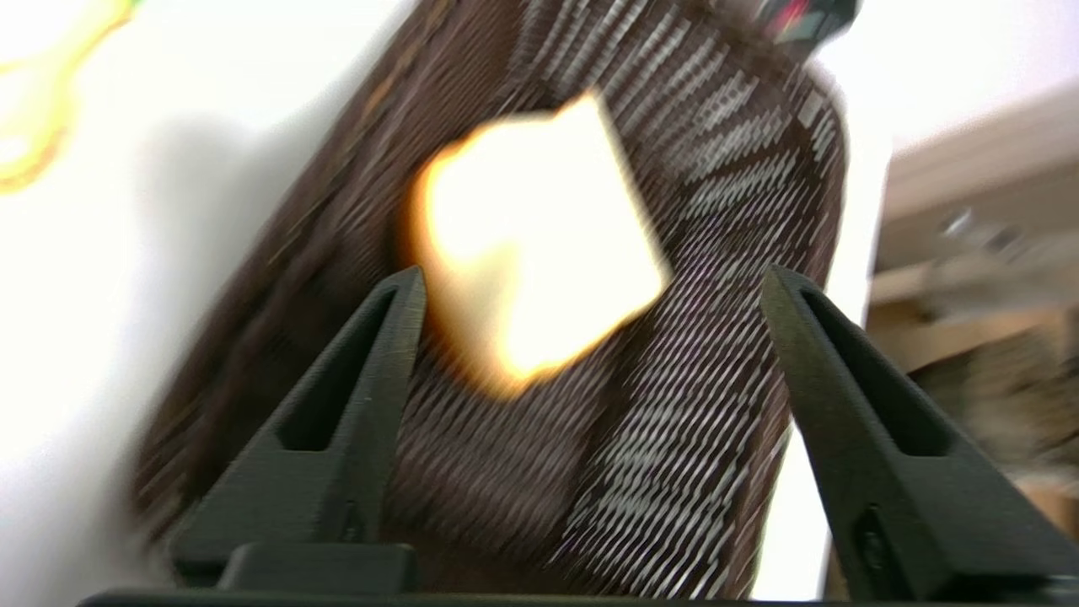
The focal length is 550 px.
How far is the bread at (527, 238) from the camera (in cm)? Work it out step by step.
Physical span ~ 11.1 cm
Edge pixels: (481, 124), (576, 359)
Span in the image = sqrt((576 - 481)**2 + (359 - 124)**2) = 253 px
Depth = focal length * physical span / span in the image = 550 * 11.1 / 253 = 24.1 cm
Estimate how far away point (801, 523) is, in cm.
38.4
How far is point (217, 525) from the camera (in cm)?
6.7
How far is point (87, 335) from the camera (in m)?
0.215
